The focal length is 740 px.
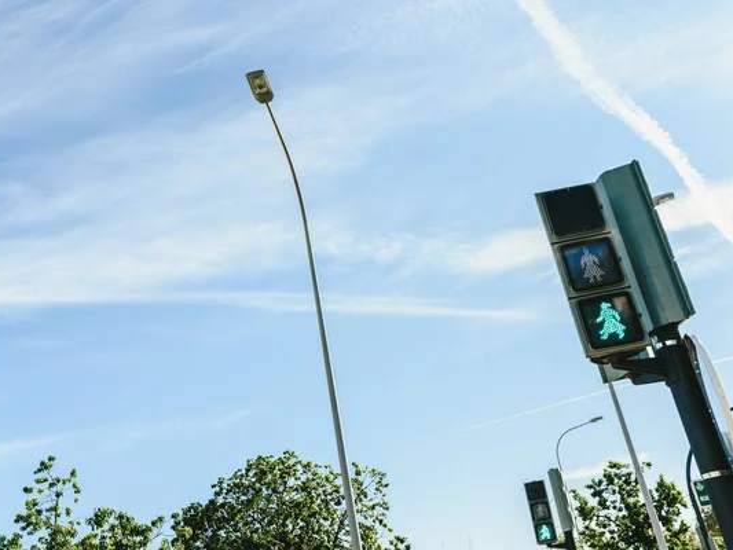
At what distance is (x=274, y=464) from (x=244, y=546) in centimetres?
497

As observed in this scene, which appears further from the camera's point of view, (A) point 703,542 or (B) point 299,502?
(B) point 299,502

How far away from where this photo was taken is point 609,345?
4693mm

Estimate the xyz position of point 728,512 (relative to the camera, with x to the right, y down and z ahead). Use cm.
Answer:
(235, 154, 486)

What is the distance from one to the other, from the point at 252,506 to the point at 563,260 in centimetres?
4199

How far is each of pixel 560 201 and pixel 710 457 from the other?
6.36 feet

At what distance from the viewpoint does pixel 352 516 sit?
1276cm

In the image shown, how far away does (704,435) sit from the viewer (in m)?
4.95

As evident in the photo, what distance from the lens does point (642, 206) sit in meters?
5.51

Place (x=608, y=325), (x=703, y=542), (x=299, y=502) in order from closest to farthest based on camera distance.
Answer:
(x=608, y=325) → (x=703, y=542) → (x=299, y=502)

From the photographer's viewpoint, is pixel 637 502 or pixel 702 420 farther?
pixel 637 502

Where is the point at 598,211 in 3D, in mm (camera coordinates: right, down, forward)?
(1594, -439, 5123)

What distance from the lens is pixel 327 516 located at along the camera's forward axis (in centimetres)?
4366

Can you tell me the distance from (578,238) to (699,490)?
4011 millimetres

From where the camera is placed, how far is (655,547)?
164ft

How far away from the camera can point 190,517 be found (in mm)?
45989

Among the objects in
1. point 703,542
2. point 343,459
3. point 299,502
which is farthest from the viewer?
point 299,502

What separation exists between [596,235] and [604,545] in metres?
50.3

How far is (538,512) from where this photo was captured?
13.9m

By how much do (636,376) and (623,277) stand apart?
3.38 ft

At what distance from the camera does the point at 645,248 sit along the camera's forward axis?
17.8ft

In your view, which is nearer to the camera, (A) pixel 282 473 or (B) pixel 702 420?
(B) pixel 702 420

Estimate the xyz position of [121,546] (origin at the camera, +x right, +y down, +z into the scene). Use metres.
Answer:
(-13.81, 15.32, 41.69)
